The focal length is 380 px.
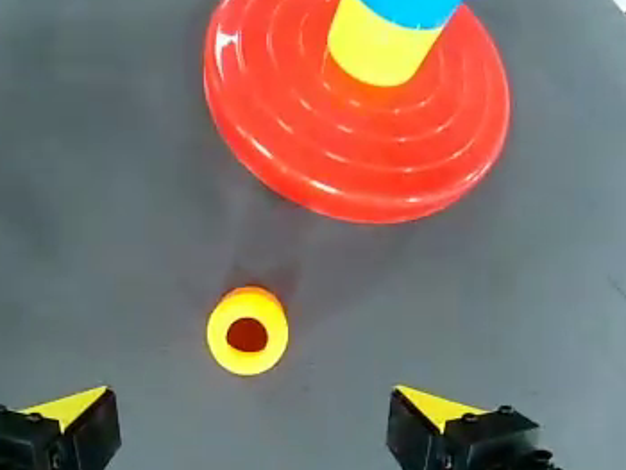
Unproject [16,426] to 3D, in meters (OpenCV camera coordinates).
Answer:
(-0.066, 0.043, 0.057)

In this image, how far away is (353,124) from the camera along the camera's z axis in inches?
6.51

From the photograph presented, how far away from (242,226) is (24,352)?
139 millimetres

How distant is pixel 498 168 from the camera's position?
20.0 cm

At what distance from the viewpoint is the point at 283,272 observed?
176 mm

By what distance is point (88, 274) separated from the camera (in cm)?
16.2

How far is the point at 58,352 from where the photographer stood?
0.508 feet

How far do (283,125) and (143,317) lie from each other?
110 mm

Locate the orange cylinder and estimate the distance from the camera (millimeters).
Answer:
(247, 333), 121 millimeters

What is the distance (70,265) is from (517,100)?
279 millimetres

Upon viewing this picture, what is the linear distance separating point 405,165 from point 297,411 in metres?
0.126

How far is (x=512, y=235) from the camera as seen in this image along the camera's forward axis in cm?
19.6

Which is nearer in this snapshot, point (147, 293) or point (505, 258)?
point (147, 293)

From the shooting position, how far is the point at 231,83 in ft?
0.531

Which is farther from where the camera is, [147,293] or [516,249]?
[516,249]

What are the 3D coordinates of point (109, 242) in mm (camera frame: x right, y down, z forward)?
(-98, 2, 166)

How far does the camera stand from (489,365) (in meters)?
0.185

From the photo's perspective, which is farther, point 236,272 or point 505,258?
point 505,258
